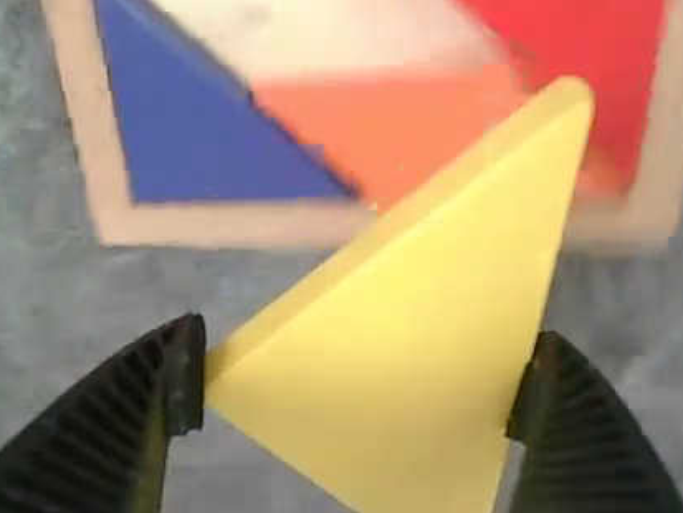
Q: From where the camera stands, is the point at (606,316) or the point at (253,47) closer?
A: Measured from the camera, the closer of the point at (606,316) and the point at (253,47) is the point at (253,47).
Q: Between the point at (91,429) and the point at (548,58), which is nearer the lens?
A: Of the two, the point at (548,58) and the point at (91,429), the one nearest the camera is the point at (91,429).
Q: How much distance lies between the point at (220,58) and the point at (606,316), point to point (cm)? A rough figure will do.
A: The distance separating the point at (220,58) and the point at (606,316) is roughly 11cm.
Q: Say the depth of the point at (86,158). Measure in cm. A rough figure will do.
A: The estimated depth of the point at (86,158) from the camera is 16cm.
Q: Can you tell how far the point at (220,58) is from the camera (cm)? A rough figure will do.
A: The distance between the lens and the point at (220,58) is 15cm.
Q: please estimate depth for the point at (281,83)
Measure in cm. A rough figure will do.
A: The z-distance from the camera to the point at (281,83) is 15cm.
